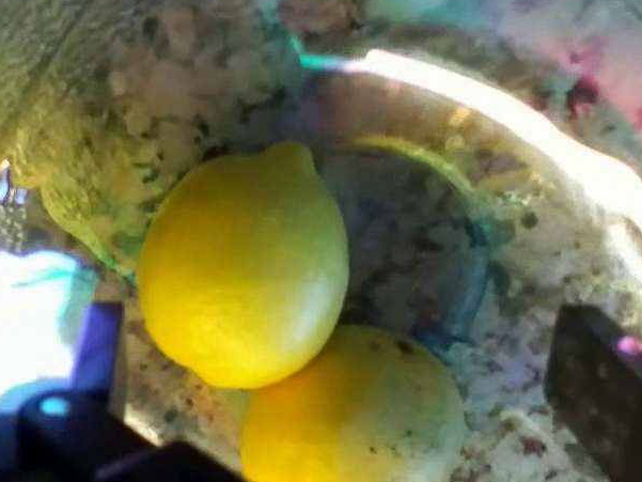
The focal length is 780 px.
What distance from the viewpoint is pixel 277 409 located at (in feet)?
0.714

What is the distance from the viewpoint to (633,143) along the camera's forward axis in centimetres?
25.3

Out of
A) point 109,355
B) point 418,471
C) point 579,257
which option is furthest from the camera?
point 579,257

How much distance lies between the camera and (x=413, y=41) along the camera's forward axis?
23.7 centimetres

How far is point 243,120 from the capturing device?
24.1 cm

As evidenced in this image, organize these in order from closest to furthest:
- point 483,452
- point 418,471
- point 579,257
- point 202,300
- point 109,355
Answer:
point 109,355
point 202,300
point 418,471
point 579,257
point 483,452

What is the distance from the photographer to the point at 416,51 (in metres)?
0.238

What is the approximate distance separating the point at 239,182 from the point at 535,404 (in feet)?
0.467

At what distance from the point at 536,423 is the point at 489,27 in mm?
137

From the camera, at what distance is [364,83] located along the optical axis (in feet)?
0.789

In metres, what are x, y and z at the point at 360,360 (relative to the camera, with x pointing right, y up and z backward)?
(0.011, -0.034, -0.224)

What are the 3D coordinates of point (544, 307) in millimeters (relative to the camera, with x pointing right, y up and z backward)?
(72, -22, -271)

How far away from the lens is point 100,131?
238 mm

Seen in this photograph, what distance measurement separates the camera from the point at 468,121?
0.247 meters

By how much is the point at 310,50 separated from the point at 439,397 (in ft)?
0.351

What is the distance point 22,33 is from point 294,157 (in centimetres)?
7.7

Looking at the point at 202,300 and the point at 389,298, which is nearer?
the point at 202,300

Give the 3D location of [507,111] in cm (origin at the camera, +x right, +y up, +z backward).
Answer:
(5.4, 3.8, -24.7)

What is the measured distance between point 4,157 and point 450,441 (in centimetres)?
14.8

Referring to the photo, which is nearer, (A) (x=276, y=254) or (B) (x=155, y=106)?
(A) (x=276, y=254)

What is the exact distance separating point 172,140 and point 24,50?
2.54 inches

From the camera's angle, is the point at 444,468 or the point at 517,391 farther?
the point at 517,391

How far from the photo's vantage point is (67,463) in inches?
3.87
